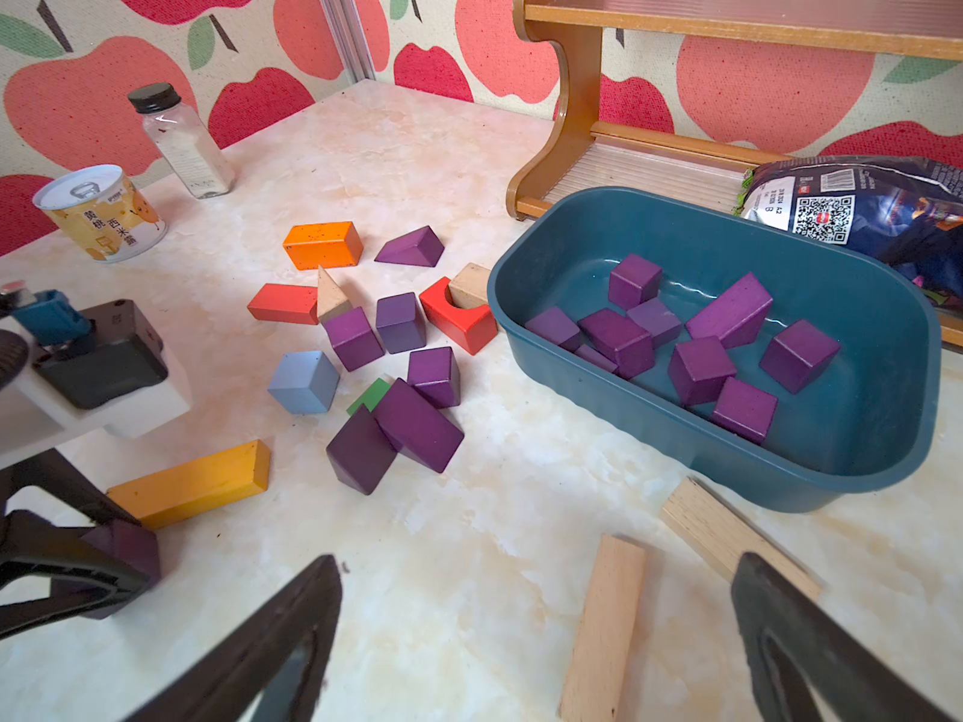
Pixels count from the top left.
> An arrow drawn on the photo from the orange block @ (x=319, y=244) to the purple brick @ (x=732, y=319) points which way horizontally, right or left?
right
> Swinging the camera to the left, is the purple brick @ (x=732, y=319) lost from view earlier or later than the middle of the current shot?
earlier
> Before grasping, the arm should get the orange block @ (x=319, y=244) into the image centre. Should the camera yaw left or right?
left
> Towing the yellow block @ (x=166, y=497) and the orange block @ (x=319, y=244) away from the lens together, is the yellow block @ (x=166, y=497) the trailing one?
yes
> To protect a centred gripper from the yellow block @ (x=166, y=497), on which side should a bumper pad go, left or right?
left
> Suppose a check flags an error unless the yellow block @ (x=166, y=497) sits right of the gripper from the camera's view. Would the check pass?
no
